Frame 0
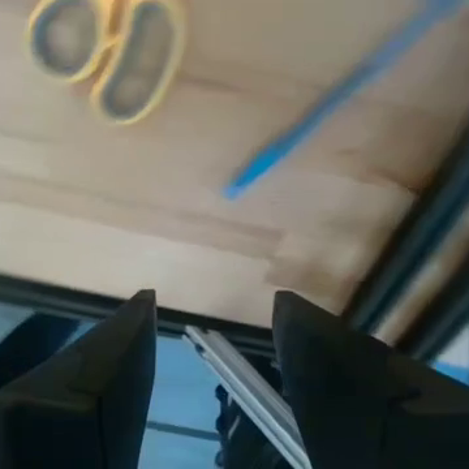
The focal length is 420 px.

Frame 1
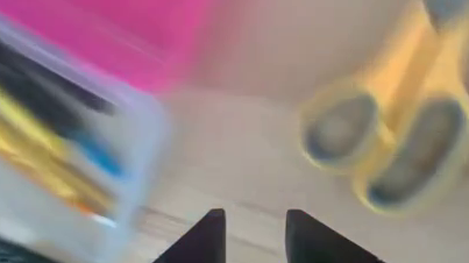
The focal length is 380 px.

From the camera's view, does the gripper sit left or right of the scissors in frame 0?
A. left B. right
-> B
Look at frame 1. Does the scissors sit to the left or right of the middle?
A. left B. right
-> B
